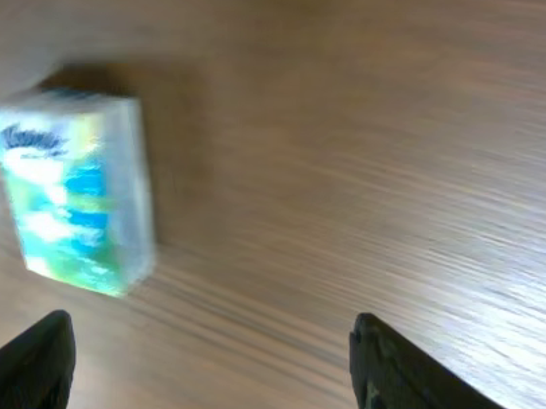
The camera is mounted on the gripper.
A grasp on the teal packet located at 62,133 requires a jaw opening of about 5.3 centimeters.
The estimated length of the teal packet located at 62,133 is 7.8 centimeters.
